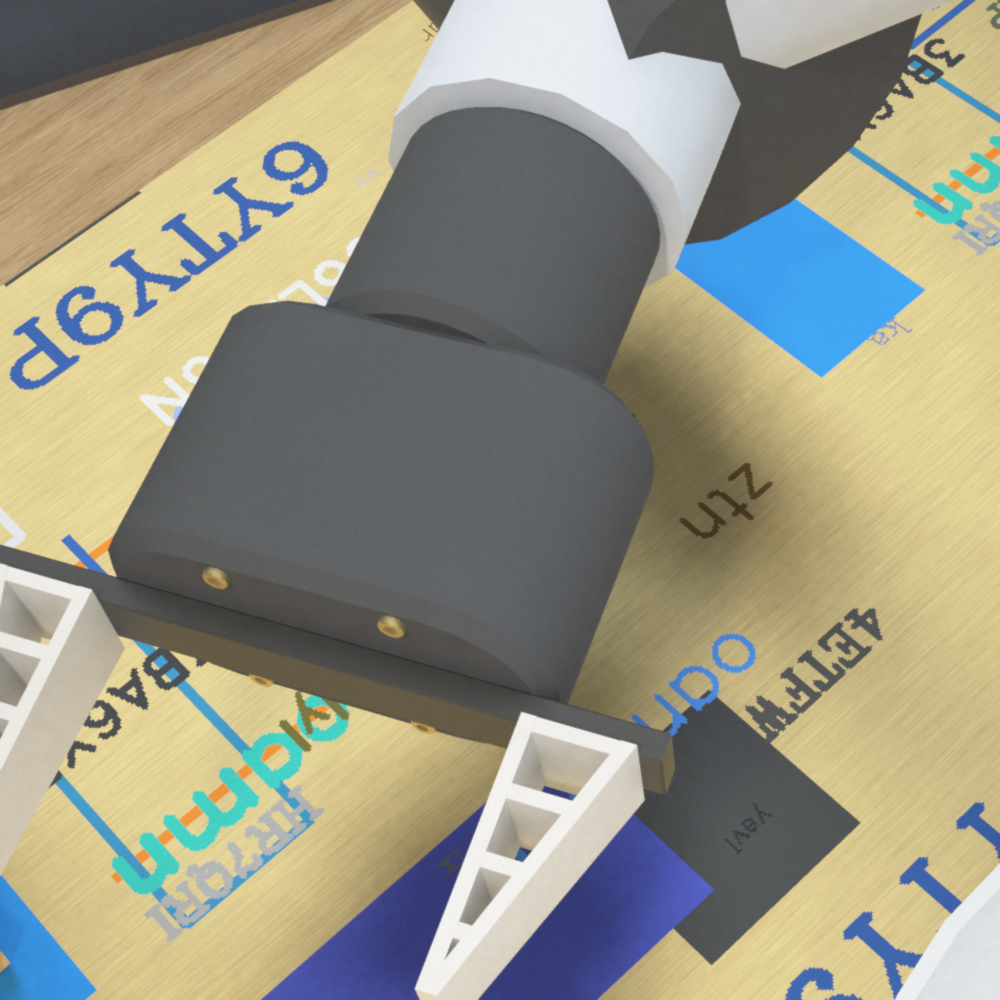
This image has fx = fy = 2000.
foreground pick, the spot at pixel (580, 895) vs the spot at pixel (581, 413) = spot at pixel (581, 413)
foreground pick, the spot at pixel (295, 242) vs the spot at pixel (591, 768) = spot at pixel (591, 768)
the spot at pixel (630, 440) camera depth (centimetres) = 36.8
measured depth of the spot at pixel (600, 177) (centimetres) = 39.3
